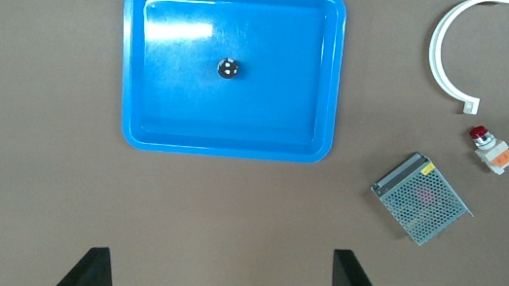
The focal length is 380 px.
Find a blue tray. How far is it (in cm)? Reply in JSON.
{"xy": [258, 104], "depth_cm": 61.6}
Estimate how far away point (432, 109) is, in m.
0.612
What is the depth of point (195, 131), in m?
0.627
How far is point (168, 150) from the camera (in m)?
0.609
